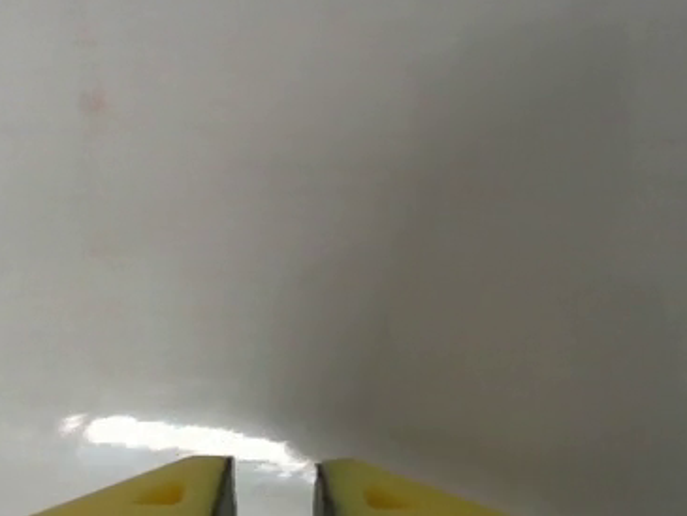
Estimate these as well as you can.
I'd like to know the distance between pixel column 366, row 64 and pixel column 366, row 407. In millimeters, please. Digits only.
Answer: 50
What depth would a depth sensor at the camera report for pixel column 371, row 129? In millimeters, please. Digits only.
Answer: 104
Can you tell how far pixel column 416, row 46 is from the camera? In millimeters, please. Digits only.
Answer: 101
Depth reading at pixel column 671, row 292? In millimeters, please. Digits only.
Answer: 100
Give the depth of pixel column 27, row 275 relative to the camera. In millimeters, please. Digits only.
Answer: 120
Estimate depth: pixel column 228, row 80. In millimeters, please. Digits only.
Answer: 107
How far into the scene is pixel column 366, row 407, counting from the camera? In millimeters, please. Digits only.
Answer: 112
